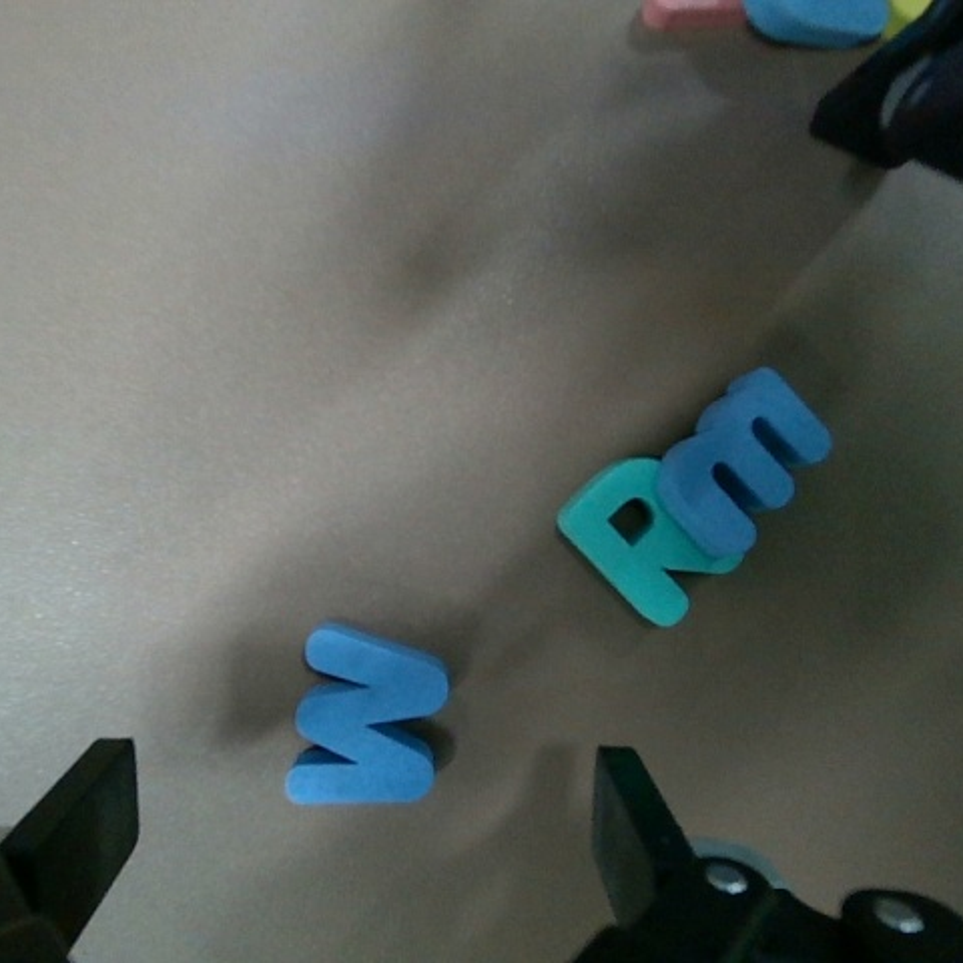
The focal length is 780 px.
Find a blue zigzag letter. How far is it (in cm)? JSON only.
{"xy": [366, 761], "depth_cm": 16.5}
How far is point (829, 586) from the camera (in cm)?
17.1
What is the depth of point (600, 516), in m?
0.163
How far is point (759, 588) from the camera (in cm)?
17.0
